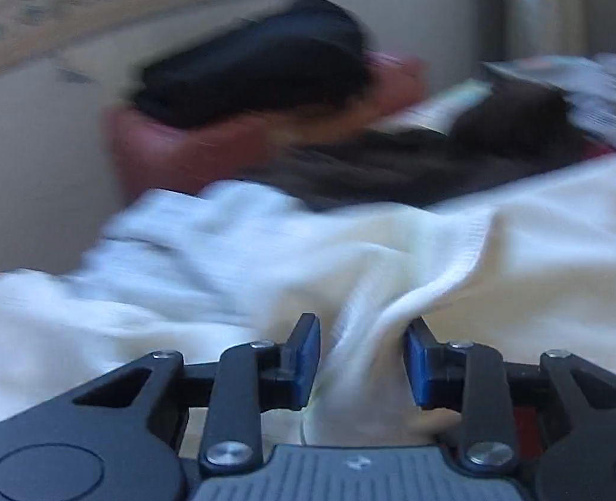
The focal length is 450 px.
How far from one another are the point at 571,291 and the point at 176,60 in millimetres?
532

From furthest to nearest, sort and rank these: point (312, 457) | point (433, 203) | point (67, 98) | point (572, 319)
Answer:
point (67, 98) → point (433, 203) → point (572, 319) → point (312, 457)

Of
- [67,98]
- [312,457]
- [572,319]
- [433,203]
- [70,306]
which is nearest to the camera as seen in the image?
[312,457]

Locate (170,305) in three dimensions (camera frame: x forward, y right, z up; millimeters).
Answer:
(265, -85, -34)

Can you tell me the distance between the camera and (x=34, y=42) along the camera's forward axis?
1.737ft

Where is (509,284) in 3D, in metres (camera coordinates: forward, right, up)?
(0.189, 0.091, -0.016)

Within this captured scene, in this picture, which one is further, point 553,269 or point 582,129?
point 582,129

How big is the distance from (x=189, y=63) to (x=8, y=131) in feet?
1.090

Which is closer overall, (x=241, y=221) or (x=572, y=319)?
(x=572, y=319)

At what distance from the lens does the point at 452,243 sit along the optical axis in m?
0.187

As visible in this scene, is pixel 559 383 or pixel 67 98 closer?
pixel 559 383

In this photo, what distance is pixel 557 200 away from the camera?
0.237m

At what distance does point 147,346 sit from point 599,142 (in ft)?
1.187

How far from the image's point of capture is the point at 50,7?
522 millimetres

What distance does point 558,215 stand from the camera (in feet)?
0.725

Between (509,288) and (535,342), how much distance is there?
0.028 m

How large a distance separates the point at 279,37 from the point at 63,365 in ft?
1.324

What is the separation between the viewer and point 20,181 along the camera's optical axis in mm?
596

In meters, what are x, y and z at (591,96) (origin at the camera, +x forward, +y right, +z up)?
(0.337, 0.261, 0.141)

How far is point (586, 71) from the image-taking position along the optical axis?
17.72 inches

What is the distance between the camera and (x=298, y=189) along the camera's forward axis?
1.070 ft

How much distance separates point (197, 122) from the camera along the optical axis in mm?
458

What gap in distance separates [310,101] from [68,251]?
1.596 feet
